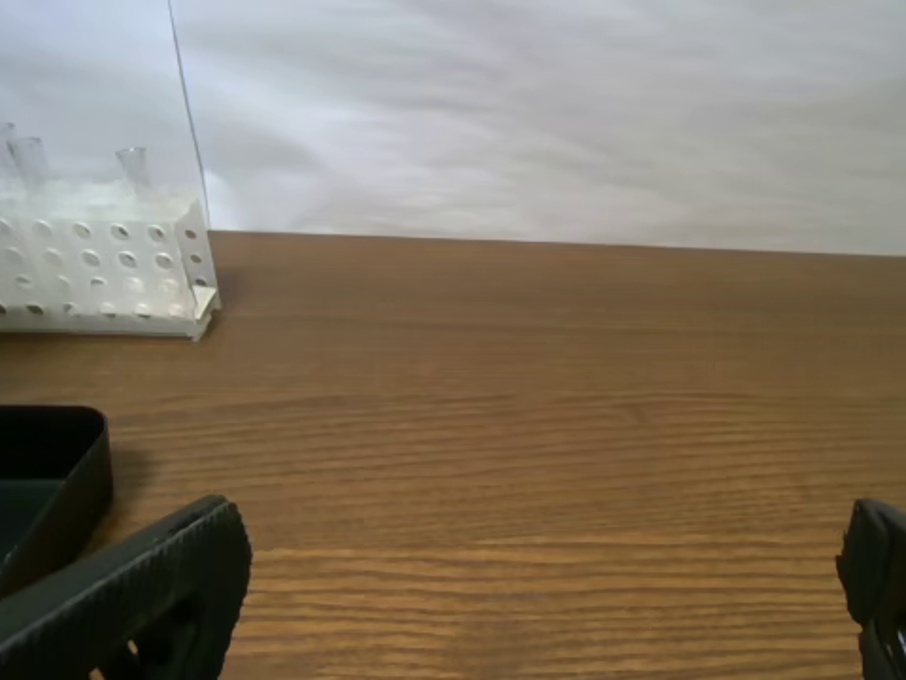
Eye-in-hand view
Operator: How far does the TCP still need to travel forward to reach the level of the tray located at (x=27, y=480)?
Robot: 6.5 in
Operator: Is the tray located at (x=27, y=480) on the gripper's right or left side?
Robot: left
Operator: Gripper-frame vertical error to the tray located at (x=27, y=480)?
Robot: down 5.3 in
